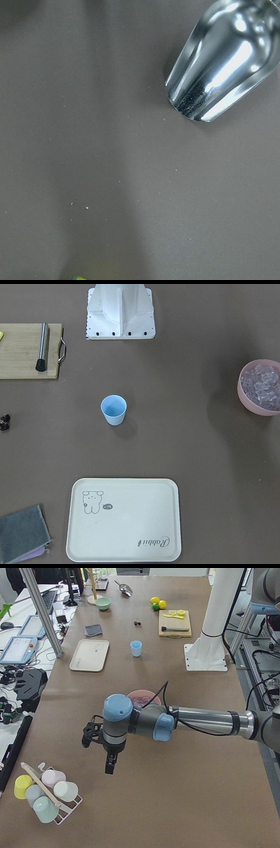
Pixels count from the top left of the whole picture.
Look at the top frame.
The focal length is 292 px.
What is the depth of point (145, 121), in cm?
35.8
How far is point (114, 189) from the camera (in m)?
0.361
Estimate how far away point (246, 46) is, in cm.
33.0
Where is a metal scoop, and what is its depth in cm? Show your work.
Position in the image: (228, 55)
Endpoints: (196, 23), (269, 75)
Span in pixels = sqrt((269 - 196)**2 + (75 - 23)**2) = 90 px
Physical span ~ 10.0 cm
Distance = focal length * physical span / span in pixels = 292 * 10.0 / 90 = 32.4 cm
